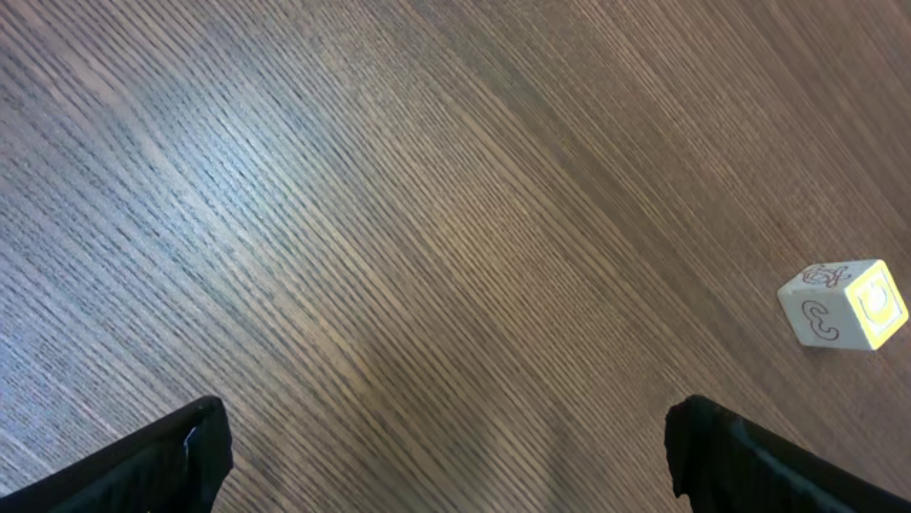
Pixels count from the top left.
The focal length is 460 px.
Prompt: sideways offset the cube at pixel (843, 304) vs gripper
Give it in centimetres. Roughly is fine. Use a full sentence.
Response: Seen from the wrist camera, the cube at pixel (843, 304) is offset from the fingertips by 17 centimetres right.

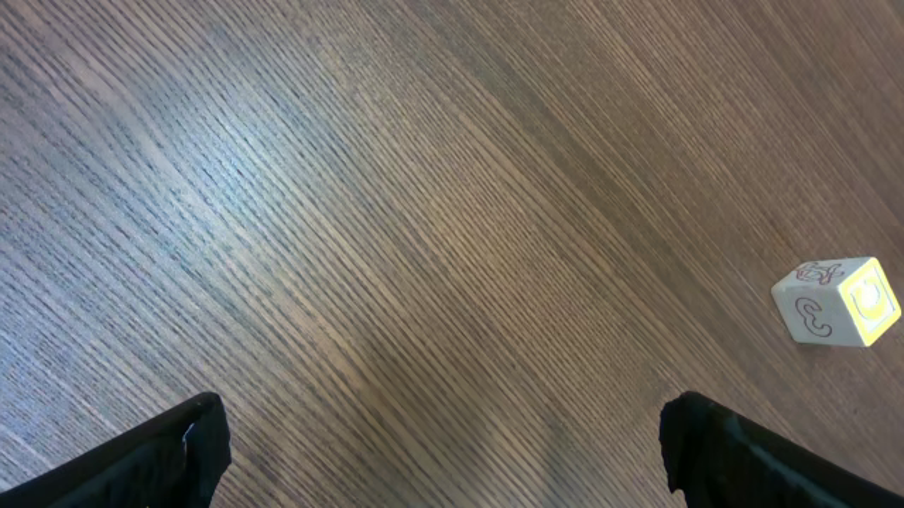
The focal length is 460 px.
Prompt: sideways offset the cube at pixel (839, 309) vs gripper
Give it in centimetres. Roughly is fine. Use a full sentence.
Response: Seen from the wrist camera, the cube at pixel (839, 309) is offset from the fingertips by 17 centimetres right.

